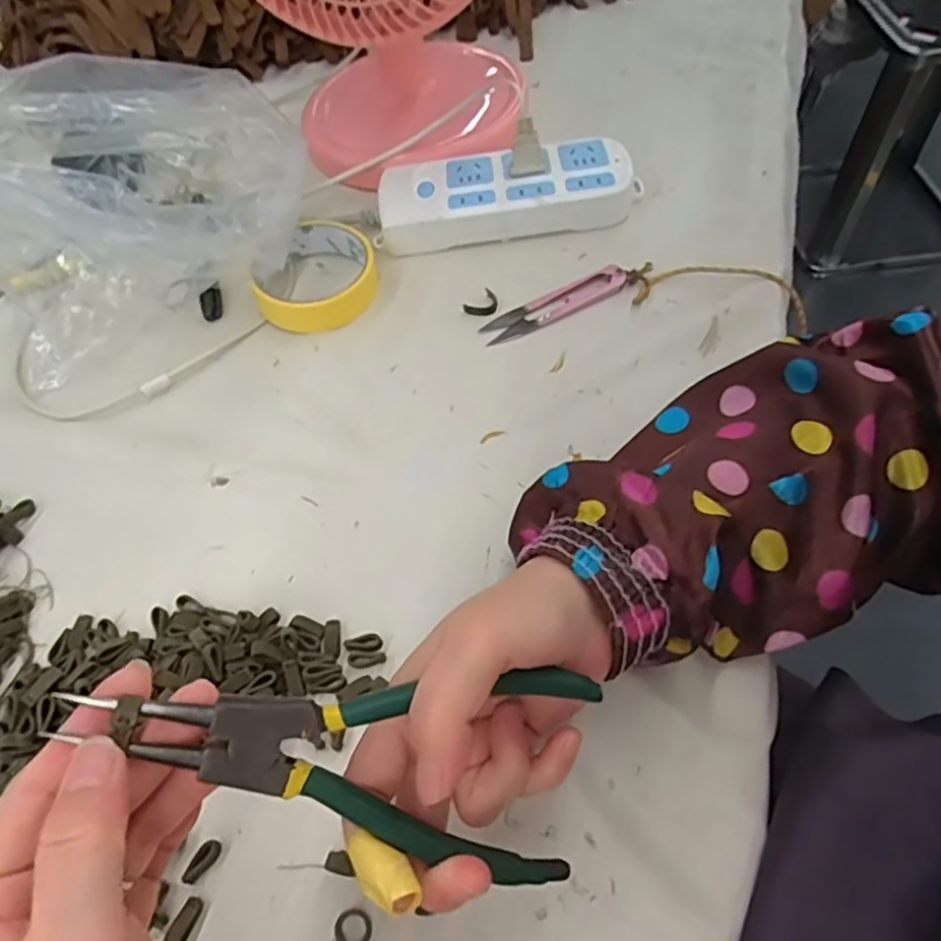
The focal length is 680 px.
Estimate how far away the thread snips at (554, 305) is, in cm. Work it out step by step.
Endpoints: (488, 343), (630, 277)
True size ≈ 10.5 cm
Size in the image = sqrt((630 - 488)^2 + (343 - 277)^2) = 157 px
Distance from the camera = focal length * true size / size in the image = 680 * 10.5 / 157 = 45.5 cm
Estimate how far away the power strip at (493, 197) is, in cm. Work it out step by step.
Endpoints: (379, 216), (638, 179)
True size ≈ 19.1 cm
Size in the image = sqrt((638 - 379)^2 + (216 - 179)^2) = 262 px
Distance from the camera = focal length * true size / size in the image = 680 * 19.1 / 262 = 49.6 cm
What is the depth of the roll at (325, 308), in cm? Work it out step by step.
Endpoints: (252, 284), (378, 284)
True size ≈ 8.8 cm
Size in the image = 378 - 252 = 126 px
Distance from the camera = focal length * true size / size in the image = 680 * 8.8 / 126 = 47.5 cm
